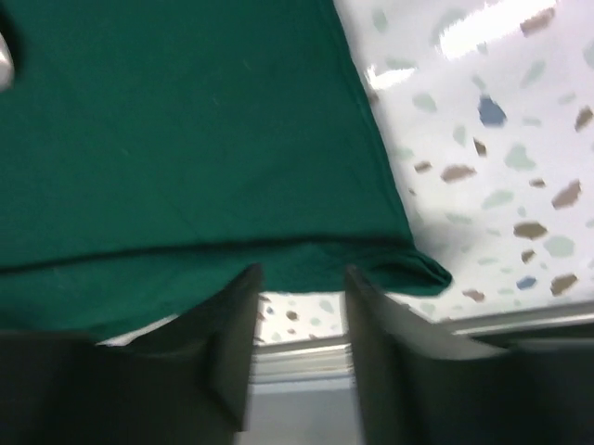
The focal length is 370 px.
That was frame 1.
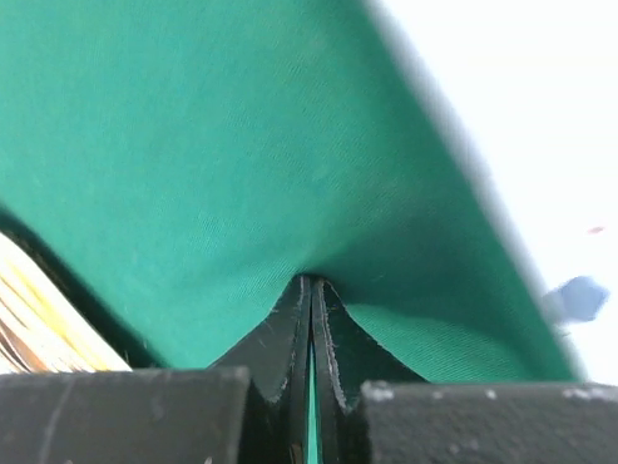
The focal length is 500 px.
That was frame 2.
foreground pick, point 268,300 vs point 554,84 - point 554,84
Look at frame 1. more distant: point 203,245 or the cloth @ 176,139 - point 203,245
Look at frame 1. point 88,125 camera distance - 10.6 inches
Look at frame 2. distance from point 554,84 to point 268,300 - 4.3 inches
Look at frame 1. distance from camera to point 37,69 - 9.7 inches
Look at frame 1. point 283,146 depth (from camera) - 9.9 inches
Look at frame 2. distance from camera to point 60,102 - 6.1 inches
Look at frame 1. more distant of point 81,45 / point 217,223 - point 217,223
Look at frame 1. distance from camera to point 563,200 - 9.4 inches
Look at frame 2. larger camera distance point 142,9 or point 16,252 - point 16,252
